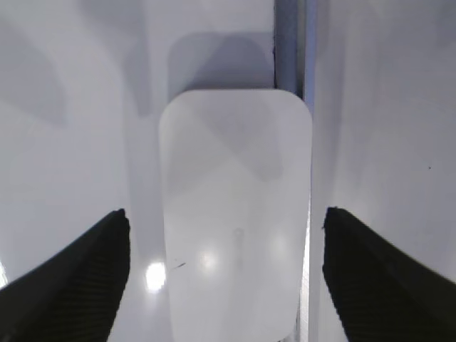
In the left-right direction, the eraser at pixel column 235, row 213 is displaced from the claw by 0.004 m to the right.
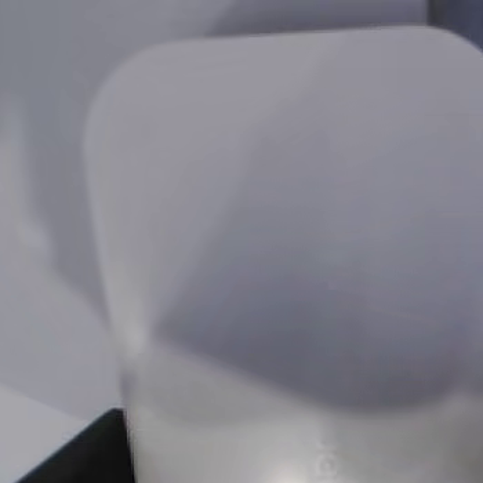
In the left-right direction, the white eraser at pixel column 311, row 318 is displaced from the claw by 0.003 m to the left.
